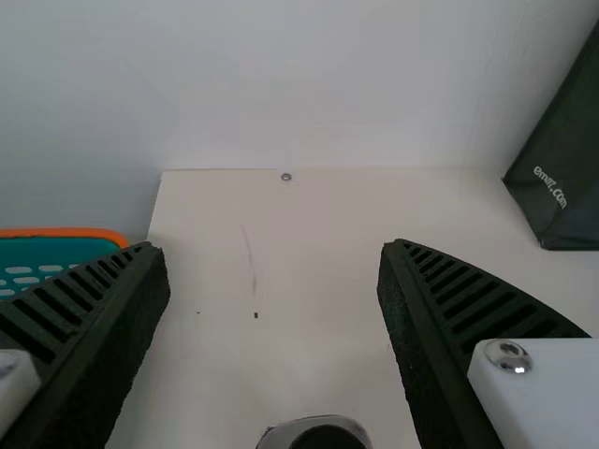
Please determine how far apart the surface at 153,26 and the surface at 130,70 are. ~0.059 m
What depth does the camera see the surface at 154,178 at? ~0.515 m
nearer the camera? the surface at 116,218 or the surface at 413,276 the surface at 413,276
From the viewpoint of this shot, is the surface at 91,191 under 0.24 m away? Write 1 for yes and 0 for no. 0
